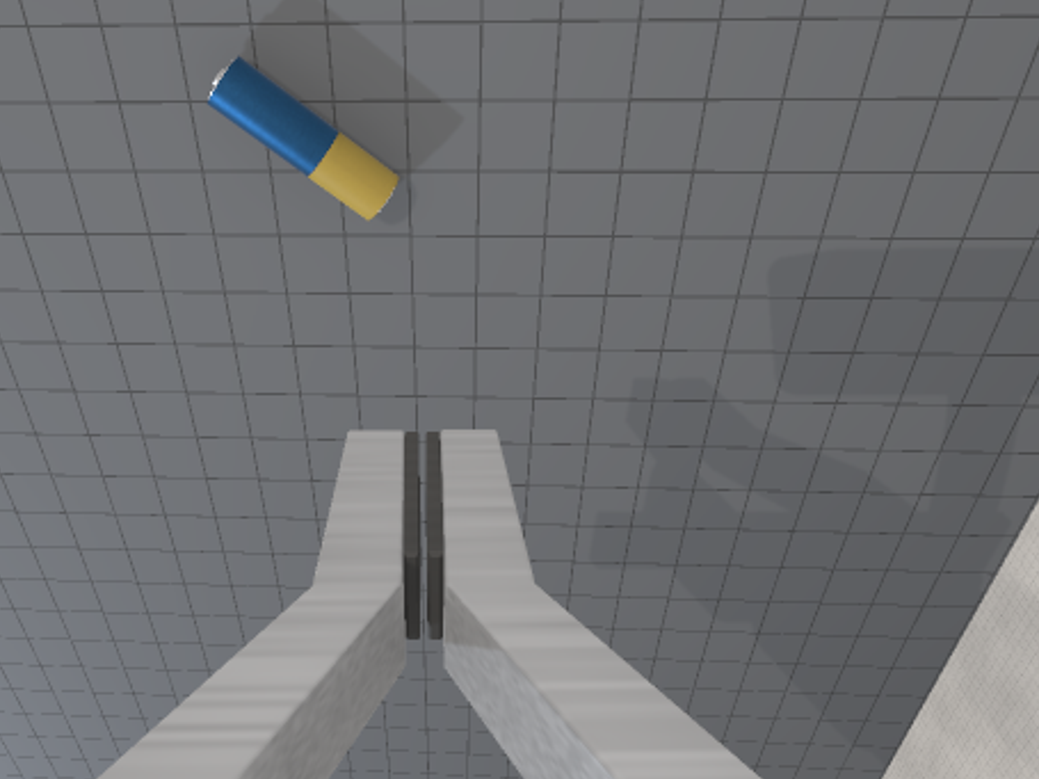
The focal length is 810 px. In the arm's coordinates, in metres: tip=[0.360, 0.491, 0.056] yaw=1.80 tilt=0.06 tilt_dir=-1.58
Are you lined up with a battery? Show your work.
Battery: at (302, 138)
Going straight down, the gripper lands at: (450, 141)
Gap right in the image: about -0.037 m
Gap up in the image: about 0.005 m
Image right, in the arm's axes = (cos(yaw), sin(yaw)) = (cos(1.80), sin(1.80)) = (-0.227, 0.974)
Image up, in the arm's axes = (-sin(yaw), cos(yaw)) = (-0.974, -0.227)
Move = gap right * image right + gap up * image up = -0.037 * (-0.227, 0.974) + 0.005 * (-0.974, -0.227) = (0.004, -0.037) m
New position = tip + move = (0.360, 0.491) + (0.004, -0.037) = (0.364, 0.454) m
Distance to move = sqrt(0.004^2 + (-0.037)^2) = 0.037 m
Lined up (within 0.02 m)? 0.037 >= 0.02, so no
